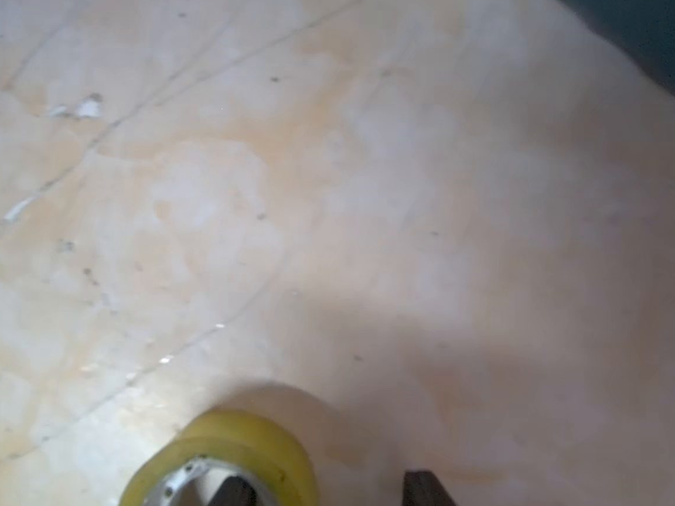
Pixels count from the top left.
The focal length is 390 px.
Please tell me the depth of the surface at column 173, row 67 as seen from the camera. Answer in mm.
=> The surface at column 173, row 67 sits about 109 mm away.
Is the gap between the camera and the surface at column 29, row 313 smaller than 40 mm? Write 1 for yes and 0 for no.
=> 0
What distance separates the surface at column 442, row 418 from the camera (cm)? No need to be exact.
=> Roughly 10 cm from the viewpoint.
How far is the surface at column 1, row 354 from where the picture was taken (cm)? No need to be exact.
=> That's 10 cm.
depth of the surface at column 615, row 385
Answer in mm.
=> Around 100 mm.
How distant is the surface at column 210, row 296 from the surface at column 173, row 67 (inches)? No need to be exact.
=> It comes to 2 in.
